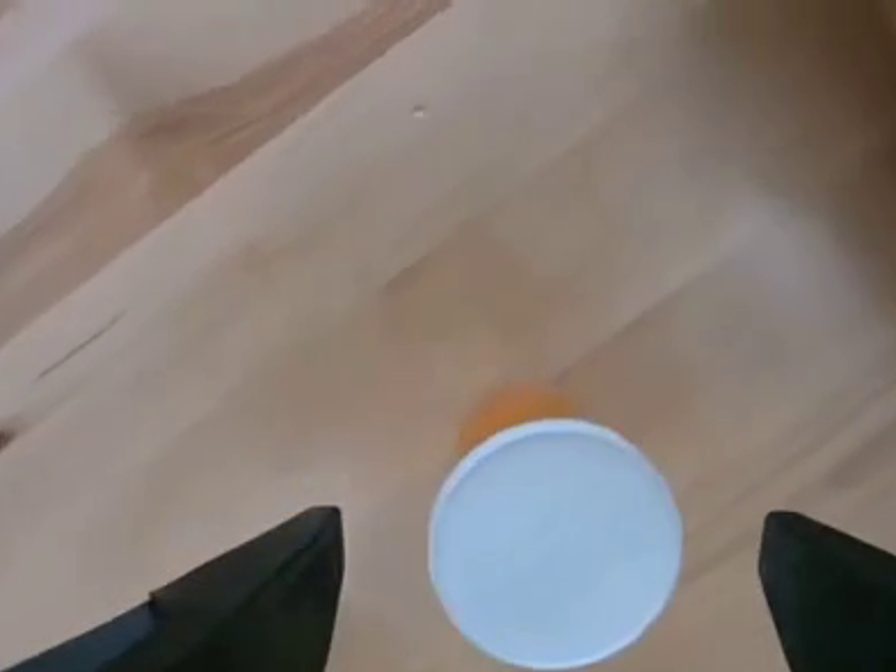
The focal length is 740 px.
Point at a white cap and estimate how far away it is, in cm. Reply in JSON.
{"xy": [556, 545], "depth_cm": 12.8}
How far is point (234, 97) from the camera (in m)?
0.17
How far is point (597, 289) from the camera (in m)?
0.19
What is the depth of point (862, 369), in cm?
19.5
